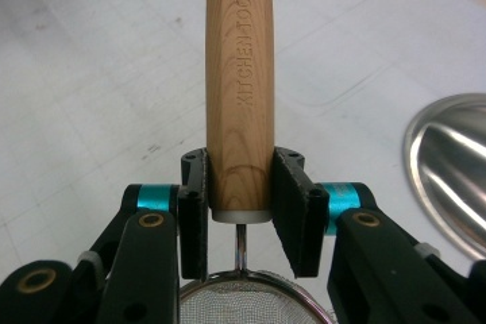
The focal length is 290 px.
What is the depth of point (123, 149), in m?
0.22
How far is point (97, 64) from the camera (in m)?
0.26
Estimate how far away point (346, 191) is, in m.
0.08
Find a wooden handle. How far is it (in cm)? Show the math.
Pixel: (239, 70)
Endpoints: (207, 112), (273, 112)
Size in the image = 273 - 207 = 66 px
Actual size ≈ 2.2 cm
Distance = focal length · actual size / size in the image = 290 · 2.2 / 66 = 9.7 cm
